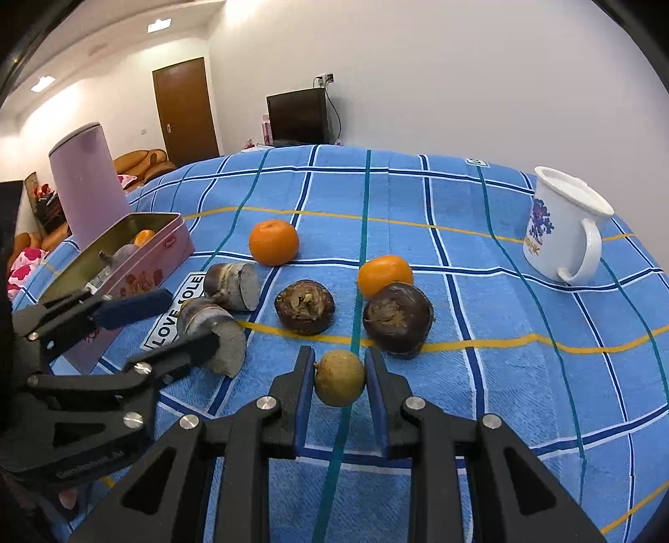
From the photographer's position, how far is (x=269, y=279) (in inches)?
8.50

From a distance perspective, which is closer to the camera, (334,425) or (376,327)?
(334,425)

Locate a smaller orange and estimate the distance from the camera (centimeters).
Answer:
[385, 274], 17.1 centimeters

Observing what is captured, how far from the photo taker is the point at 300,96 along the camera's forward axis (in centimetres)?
145.6

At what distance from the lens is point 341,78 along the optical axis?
49.82 inches

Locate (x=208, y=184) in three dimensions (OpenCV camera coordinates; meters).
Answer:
(-0.197, -0.157, 0.335)

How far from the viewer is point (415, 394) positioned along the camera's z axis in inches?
5.19

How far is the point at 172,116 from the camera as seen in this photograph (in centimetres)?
272.6

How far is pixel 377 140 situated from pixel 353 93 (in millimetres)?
362

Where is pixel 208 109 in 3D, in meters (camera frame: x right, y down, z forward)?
(-2.089, -2.905, 3.040)

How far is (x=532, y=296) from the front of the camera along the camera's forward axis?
0.169 metres

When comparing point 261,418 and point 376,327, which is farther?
point 376,327

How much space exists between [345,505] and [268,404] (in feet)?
0.219

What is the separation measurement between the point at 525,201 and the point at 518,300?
0.186m

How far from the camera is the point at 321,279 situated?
0.212 m

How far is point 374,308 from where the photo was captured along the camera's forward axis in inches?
6.09

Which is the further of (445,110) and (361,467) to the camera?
(445,110)

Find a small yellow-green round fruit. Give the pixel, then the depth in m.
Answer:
(340, 378), 0.107 m

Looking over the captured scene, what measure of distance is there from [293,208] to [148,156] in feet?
12.768
